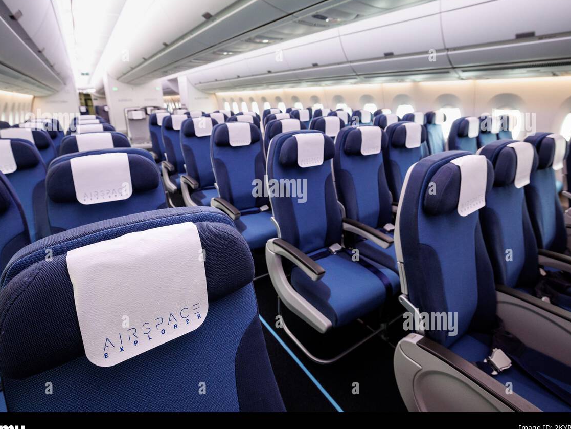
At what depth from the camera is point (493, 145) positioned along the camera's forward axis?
6.15ft

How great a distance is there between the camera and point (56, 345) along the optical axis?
0.58 metres

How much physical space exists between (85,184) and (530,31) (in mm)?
5013

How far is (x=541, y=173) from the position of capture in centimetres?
229

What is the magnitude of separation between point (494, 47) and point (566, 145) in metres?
2.42

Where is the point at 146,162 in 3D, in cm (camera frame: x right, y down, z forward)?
(-81, -31, 175)

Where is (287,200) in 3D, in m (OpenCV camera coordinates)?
(0.01, -0.11, 2.29)

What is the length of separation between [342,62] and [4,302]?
7.51 meters

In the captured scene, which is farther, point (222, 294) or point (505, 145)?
point (505, 145)

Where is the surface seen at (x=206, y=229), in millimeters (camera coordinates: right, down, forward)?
(-190, 36, 720)

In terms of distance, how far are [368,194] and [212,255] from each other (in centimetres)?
233

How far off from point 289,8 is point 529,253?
3285 mm

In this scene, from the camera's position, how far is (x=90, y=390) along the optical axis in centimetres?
68

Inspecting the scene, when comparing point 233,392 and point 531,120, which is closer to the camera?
point 233,392

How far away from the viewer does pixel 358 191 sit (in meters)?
2.77

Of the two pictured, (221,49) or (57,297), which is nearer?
(57,297)

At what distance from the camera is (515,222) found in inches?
74.8

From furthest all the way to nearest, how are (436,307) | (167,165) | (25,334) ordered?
(167,165), (436,307), (25,334)

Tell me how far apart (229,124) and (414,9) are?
376 cm

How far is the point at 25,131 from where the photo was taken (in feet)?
10.8

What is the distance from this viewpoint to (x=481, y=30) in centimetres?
416

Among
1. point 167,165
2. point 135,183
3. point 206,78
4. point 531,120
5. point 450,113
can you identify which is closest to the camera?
point 135,183

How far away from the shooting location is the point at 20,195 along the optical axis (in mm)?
2284
